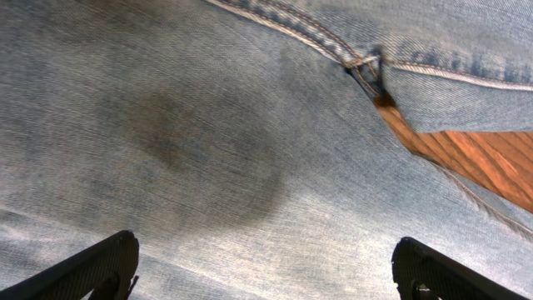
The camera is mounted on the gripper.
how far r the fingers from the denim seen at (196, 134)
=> 6.5 centimeters
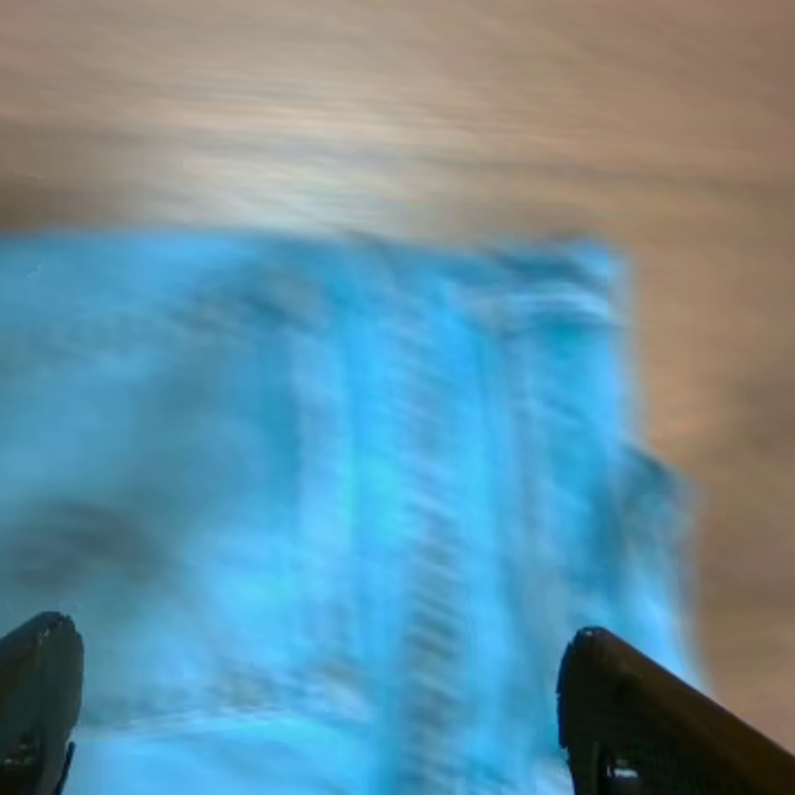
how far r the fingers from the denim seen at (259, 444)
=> 18.2 centimeters
